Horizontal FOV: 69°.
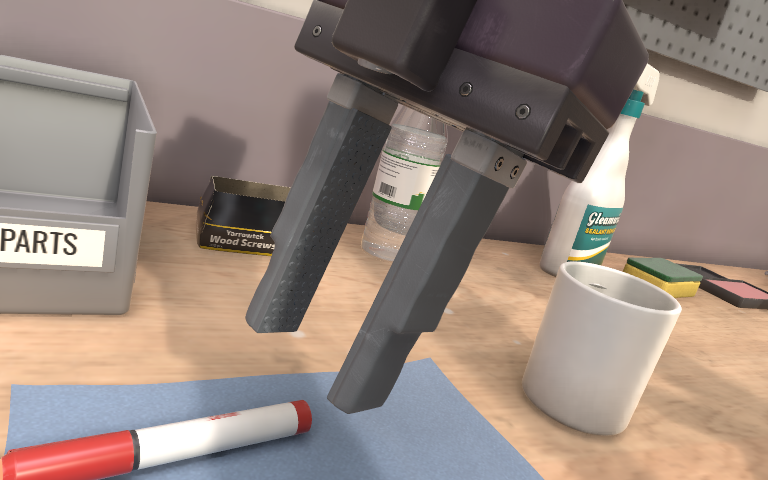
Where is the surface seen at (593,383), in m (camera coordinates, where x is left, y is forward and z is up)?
(-0.133, 0.357, -0.091)

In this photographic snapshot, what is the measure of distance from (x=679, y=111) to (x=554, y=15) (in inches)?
32.87

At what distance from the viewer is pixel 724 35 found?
80.9cm

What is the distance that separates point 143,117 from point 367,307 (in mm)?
227

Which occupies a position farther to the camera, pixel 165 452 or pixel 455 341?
pixel 455 341

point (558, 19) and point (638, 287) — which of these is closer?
point (558, 19)

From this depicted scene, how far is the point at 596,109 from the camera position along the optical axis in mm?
172

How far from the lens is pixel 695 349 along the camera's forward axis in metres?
0.577

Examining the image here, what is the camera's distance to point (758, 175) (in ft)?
3.263

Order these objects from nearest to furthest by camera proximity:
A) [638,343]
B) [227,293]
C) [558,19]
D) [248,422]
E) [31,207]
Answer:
[558,19]
[248,422]
[638,343]
[227,293]
[31,207]

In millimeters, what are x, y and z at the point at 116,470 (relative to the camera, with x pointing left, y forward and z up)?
(113, 238, -98)

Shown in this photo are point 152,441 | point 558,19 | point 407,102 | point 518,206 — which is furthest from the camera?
point 518,206

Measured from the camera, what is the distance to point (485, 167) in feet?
0.577

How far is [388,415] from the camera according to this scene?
337 mm

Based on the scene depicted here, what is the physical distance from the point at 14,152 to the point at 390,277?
46.5 centimetres

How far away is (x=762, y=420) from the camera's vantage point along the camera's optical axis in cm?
45.7

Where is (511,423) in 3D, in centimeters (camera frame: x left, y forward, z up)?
(-8.2, 36.2, -11.8)

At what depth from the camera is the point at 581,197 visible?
665 mm

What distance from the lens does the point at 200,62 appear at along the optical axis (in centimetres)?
57.4

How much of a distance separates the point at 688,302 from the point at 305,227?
68.3 cm

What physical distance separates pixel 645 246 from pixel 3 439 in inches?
36.57

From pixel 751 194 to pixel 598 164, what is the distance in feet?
1.725

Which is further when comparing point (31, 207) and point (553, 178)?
point (553, 178)
